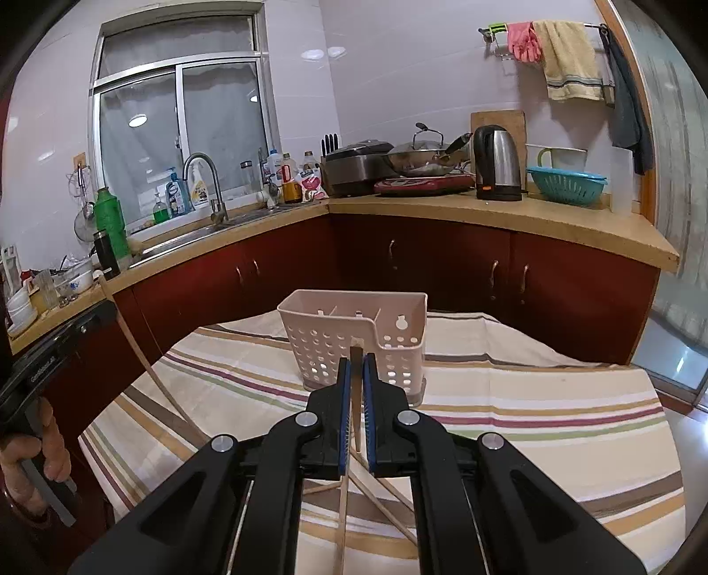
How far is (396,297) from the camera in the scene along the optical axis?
338mm

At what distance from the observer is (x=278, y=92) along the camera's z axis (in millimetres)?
1229

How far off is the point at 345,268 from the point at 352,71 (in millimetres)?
1296

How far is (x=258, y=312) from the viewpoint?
3.087 feet

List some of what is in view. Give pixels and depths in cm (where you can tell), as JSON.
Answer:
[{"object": "caddy", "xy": [354, 341]}, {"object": "loose chopsticks", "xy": [385, 509], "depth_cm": 21.8}]

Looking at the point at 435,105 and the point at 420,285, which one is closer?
the point at 420,285

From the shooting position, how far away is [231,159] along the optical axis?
1351 mm

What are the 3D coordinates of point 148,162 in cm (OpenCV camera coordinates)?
(-115.1, -75.5, 104.3)

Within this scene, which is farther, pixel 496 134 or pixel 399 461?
pixel 496 134

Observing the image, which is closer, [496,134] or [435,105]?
[496,134]

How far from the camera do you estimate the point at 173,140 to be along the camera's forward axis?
108.0 cm

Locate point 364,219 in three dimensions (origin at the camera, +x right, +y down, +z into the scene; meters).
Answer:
(0.032, -0.272, 0.907)

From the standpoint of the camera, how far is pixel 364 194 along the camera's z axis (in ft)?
3.57

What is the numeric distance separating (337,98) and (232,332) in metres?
1.65

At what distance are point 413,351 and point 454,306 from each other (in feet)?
1.62

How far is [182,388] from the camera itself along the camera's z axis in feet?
1.39

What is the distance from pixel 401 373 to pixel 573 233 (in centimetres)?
45.1

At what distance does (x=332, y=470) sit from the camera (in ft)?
0.21
